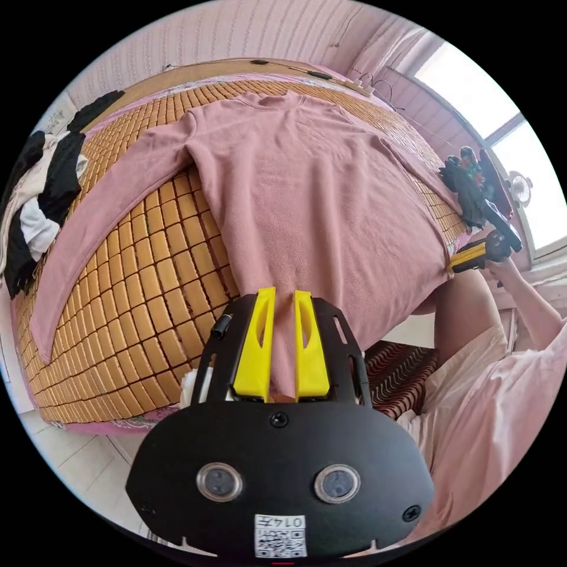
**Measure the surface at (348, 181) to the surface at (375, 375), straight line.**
About 40.7 cm

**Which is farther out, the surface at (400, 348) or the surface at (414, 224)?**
The surface at (400, 348)

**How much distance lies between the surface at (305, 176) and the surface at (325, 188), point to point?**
About 3.6 cm

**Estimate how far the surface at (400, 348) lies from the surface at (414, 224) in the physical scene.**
About 31.3 cm

